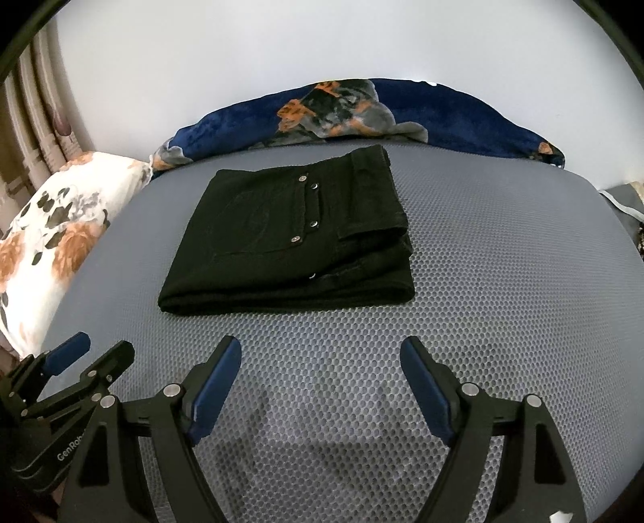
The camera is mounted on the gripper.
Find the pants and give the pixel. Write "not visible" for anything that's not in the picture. column 290, row 237
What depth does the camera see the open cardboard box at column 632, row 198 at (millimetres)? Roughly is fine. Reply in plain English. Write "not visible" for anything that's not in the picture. not visible
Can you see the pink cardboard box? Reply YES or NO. NO.
